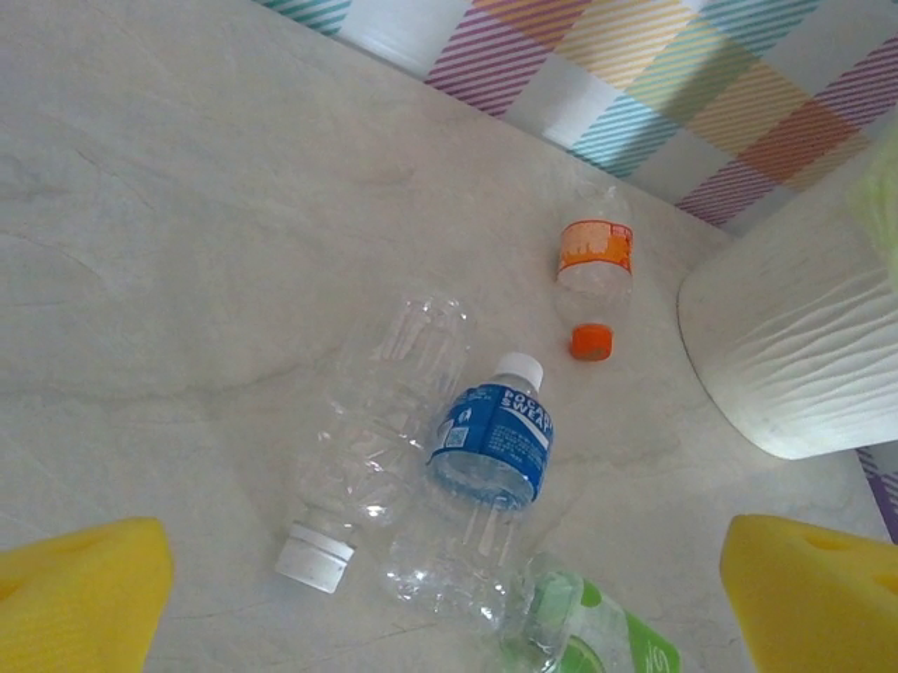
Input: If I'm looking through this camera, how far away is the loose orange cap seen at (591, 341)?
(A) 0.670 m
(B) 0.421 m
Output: (B) 0.421 m
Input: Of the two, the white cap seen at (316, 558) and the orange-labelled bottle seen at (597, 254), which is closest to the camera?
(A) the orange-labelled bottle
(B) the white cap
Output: (B) the white cap
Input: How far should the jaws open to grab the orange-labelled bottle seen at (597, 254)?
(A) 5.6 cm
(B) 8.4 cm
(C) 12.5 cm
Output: (A) 5.6 cm
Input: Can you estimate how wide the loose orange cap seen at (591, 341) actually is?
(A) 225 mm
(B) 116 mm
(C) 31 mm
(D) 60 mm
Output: (C) 31 mm
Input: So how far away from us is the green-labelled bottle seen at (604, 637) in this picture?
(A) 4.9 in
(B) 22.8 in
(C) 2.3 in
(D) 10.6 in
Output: (D) 10.6 in
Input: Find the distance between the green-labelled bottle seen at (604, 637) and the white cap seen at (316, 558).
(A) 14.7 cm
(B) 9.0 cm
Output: (A) 14.7 cm
